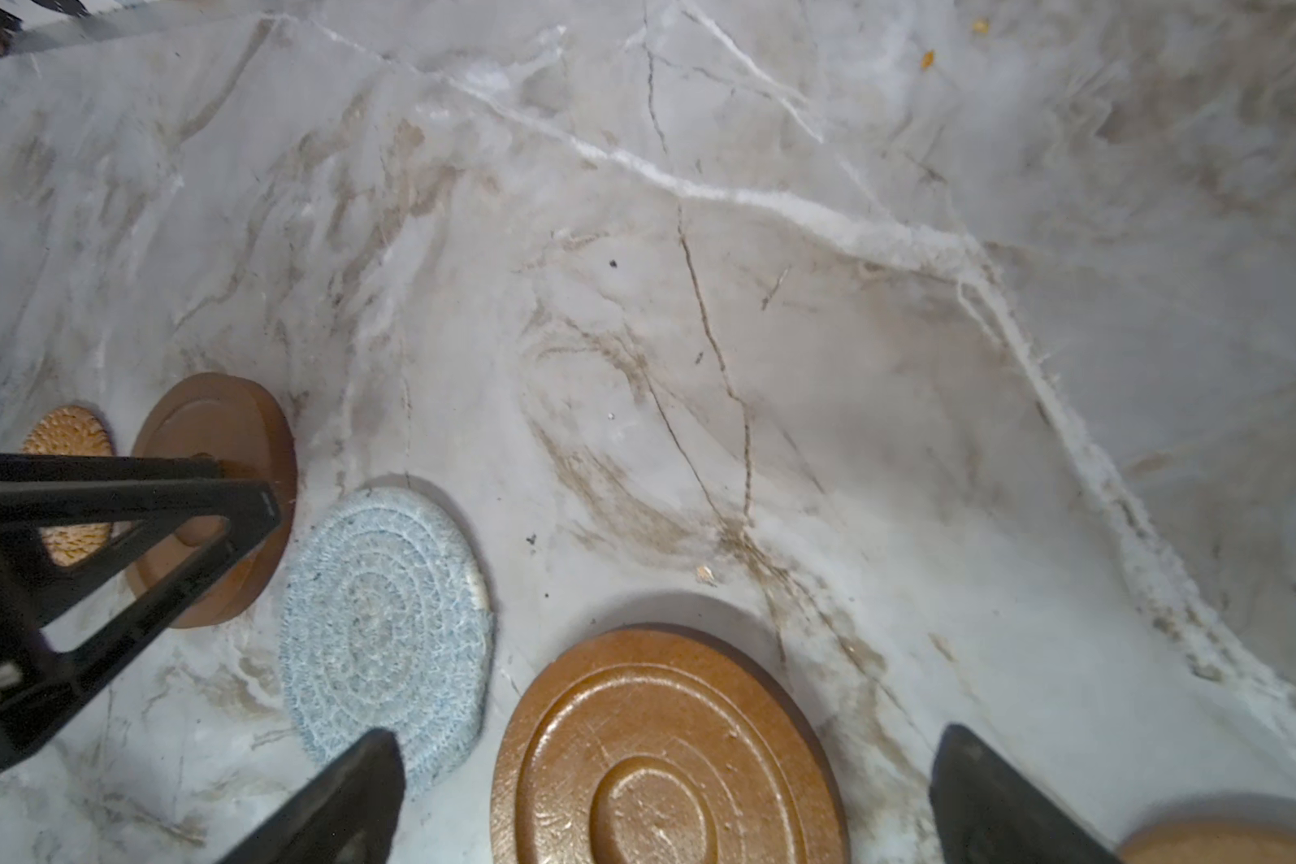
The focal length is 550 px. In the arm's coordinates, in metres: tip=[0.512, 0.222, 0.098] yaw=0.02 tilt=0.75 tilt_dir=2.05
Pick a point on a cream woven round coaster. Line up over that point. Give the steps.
Cream woven round coaster: at (70, 433)
Going straight down, the gripper lands at: (748, 682)
Offset right in the picture ≈ -0.380 m
Offset up in the picture ≈ 0.096 m
Picture right, in the arm's axes = (cos(yaw), sin(yaw)) = (cos(0.02), sin(0.02)) = (1.000, 0.020)
Picture up, in the arm's axes = (-sin(yaw), cos(yaw)) = (-0.020, 1.000)
Move = offset right × picture right + offset up × picture up = -0.380 × (1.000, 0.020) + 0.096 × (-0.020, 1.000) = (-0.382, 0.088) m
Goal = tip + move = (0.512, 0.222) + (-0.382, 0.088) = (0.130, 0.310) m
Distance to move = √((-0.382)² + 0.088²) = 0.392 m
Already lined up (within 0.02 m)? 0.392 ≥ 0.02, so no
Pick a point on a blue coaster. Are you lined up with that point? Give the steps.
Blue coaster: at (383, 633)
Going straight down, the gripper lands at: (748, 682)
Offset right in the picture ≈ -0.140 m
Offset up in the picture ≈ 0.006 m
Picture right, in the arm's axes = (cos(yaw), sin(yaw)) = (cos(0.02), sin(0.02)) = (1.000, 0.020)
Picture up, in the arm's axes = (-sin(yaw), cos(yaw)) = (-0.020, 1.000)
Move = offset right × picture right + offset up × picture up = -0.140 × (1.000, 0.020) + 0.006 × (-0.020, 1.000) = (-0.140, 0.003) m
Goal = tip + move = (0.512, 0.222) + (-0.140, 0.003) = (0.372, 0.225) m
Distance to move = √((-0.140)² + 0.003²) = 0.140 m
Lined up (within 0.02 m)? 0.140 ≥ 0.02, so no
